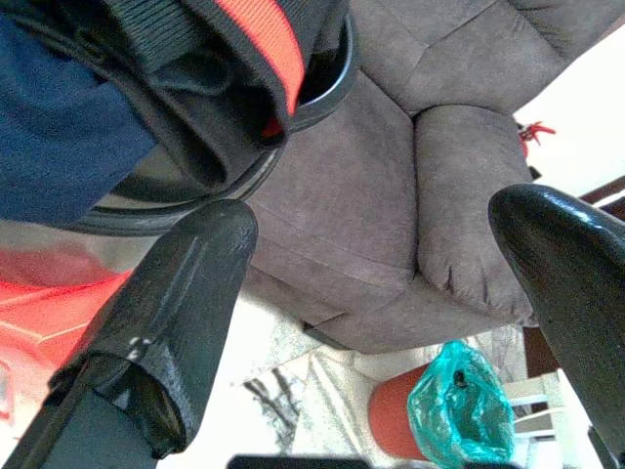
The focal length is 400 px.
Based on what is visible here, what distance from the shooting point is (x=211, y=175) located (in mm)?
154

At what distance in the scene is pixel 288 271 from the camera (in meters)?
0.728

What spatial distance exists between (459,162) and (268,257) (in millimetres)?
444

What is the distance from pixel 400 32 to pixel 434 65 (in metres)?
0.110

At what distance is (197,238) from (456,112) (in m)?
0.987

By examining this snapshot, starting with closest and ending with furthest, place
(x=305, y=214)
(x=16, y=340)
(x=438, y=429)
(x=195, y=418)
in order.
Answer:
(x=195, y=418)
(x=16, y=340)
(x=305, y=214)
(x=438, y=429)

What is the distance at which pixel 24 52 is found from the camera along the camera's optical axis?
0.102m

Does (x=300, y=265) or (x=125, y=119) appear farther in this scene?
(x=300, y=265)

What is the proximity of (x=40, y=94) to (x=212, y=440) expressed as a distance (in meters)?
0.818

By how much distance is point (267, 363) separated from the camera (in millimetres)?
935

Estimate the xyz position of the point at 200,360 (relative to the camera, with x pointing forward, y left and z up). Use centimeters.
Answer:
(6.9, 1.9, -2.2)

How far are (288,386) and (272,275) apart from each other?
342 mm

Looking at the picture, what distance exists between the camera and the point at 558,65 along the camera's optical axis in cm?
95.3

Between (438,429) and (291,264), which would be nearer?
(291,264)

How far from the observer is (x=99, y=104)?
0.111 meters

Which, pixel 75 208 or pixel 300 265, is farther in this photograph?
pixel 300 265

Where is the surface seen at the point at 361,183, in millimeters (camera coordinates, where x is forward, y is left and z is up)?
(723, -89, 86)

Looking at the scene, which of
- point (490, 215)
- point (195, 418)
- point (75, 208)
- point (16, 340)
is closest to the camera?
point (195, 418)

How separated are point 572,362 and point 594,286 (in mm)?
18

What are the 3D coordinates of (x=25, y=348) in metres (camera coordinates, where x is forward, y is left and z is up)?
(0.339, 0.245, -0.101)

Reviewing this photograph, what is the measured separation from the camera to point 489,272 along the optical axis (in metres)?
0.677

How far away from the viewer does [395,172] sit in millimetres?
804

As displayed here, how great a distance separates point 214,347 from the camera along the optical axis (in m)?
0.075
